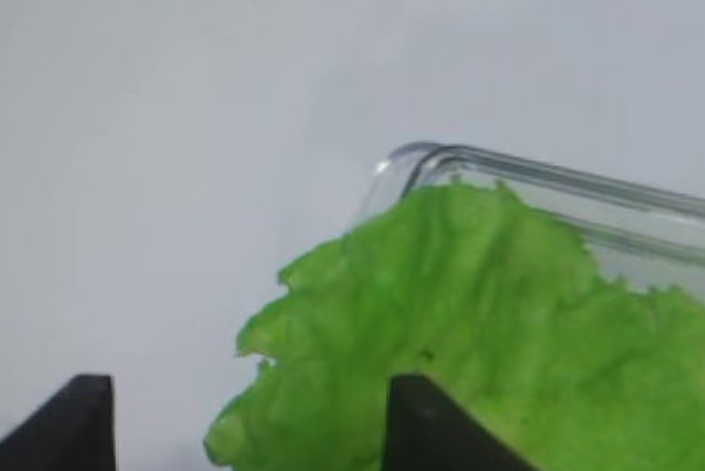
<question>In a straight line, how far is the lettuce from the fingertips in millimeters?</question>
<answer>97</answer>
